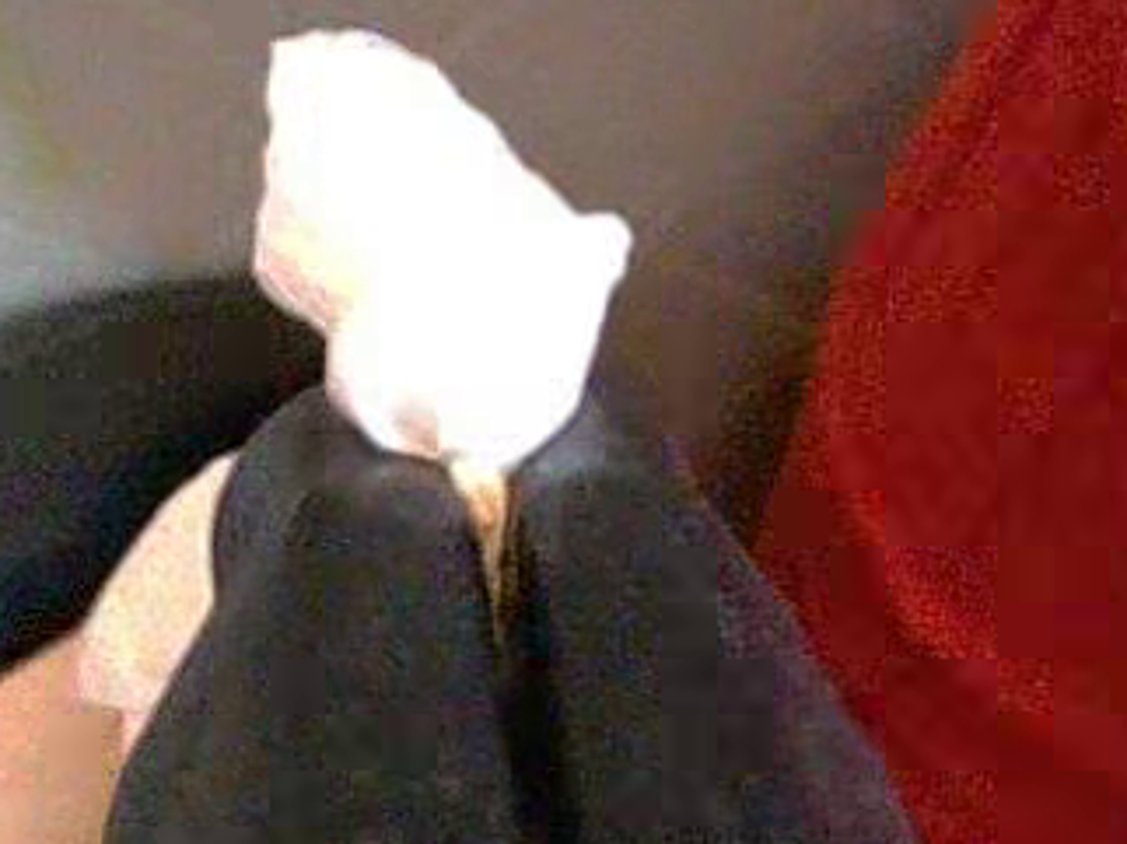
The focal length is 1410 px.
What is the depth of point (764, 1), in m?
0.351
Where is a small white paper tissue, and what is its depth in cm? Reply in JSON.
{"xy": [449, 274], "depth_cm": 8.0}
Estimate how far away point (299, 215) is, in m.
0.086
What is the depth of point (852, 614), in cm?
40.1
